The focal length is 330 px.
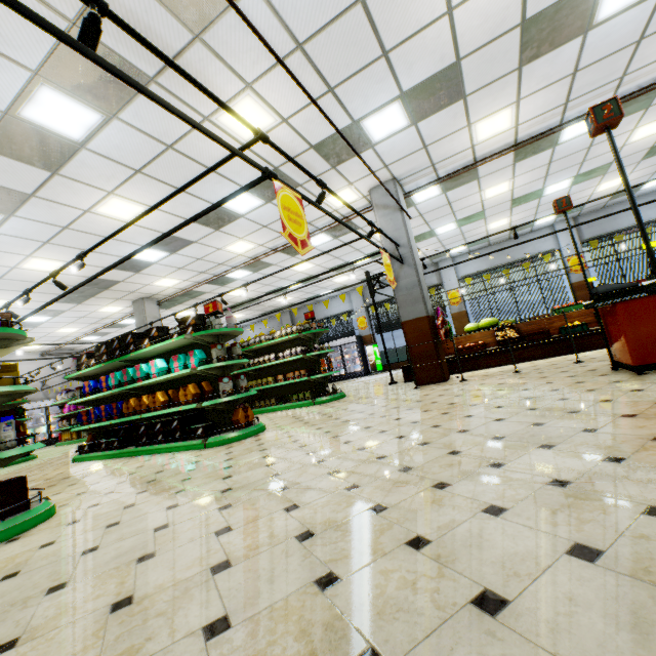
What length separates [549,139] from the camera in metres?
7.77

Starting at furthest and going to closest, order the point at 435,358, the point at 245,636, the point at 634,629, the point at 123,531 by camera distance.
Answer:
the point at 435,358
the point at 123,531
the point at 245,636
the point at 634,629

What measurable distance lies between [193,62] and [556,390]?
6176 mm

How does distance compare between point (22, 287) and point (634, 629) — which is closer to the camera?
point (634, 629)

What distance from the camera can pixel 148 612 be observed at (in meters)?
1.42

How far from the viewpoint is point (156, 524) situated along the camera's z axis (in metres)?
2.45

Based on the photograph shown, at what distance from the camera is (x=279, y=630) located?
1.15 metres

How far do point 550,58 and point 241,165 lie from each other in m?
5.55

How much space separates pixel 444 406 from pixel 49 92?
6607mm

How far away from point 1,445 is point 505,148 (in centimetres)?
1016

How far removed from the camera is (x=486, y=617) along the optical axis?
1025 mm

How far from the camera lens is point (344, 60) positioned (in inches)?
182

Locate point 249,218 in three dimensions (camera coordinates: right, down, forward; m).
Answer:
(-2.01, -2.80, 8.42)

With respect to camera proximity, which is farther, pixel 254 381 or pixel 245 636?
pixel 254 381

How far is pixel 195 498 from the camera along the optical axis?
2859 mm

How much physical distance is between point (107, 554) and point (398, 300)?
6.89 metres

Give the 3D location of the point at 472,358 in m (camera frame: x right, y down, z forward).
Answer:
(3.73, 0.78, 8.48)

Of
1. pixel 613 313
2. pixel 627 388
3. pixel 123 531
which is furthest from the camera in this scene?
pixel 613 313

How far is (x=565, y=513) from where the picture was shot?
1483 mm

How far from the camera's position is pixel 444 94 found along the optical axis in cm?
564

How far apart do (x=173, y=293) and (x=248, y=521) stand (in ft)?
41.0

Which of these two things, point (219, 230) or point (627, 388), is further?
point (219, 230)

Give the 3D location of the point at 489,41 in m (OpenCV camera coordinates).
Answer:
(2.36, -4.19, 4.80)
